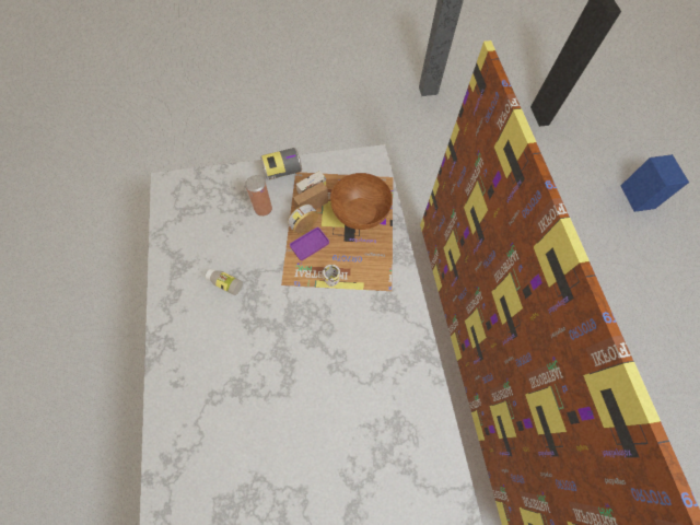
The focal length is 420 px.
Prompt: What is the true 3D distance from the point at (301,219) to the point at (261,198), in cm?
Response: 12.4 centimetres

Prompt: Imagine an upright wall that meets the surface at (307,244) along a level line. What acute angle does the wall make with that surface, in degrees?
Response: 90 degrees

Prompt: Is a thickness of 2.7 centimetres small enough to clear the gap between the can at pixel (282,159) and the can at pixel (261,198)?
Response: yes

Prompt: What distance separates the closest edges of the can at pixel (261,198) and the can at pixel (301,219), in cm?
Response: 8.0 centimetres

